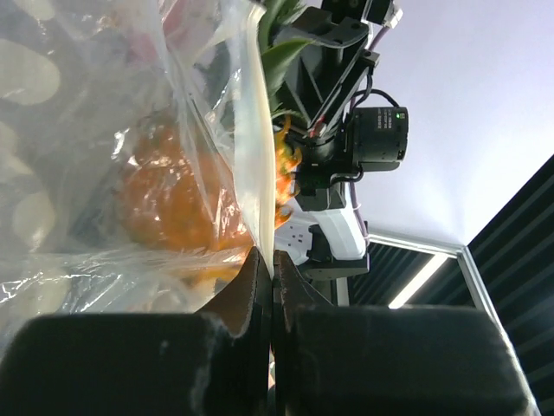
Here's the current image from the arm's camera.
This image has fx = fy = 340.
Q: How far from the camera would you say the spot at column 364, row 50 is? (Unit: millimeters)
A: 281 mm
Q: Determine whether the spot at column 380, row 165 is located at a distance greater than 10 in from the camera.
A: yes
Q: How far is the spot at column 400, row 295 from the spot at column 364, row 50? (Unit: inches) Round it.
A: 147 in
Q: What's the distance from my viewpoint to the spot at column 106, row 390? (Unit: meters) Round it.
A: 0.03 m
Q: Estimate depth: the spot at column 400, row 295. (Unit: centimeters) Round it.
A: 364 cm
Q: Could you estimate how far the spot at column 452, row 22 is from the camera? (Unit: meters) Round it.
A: 0.61 m
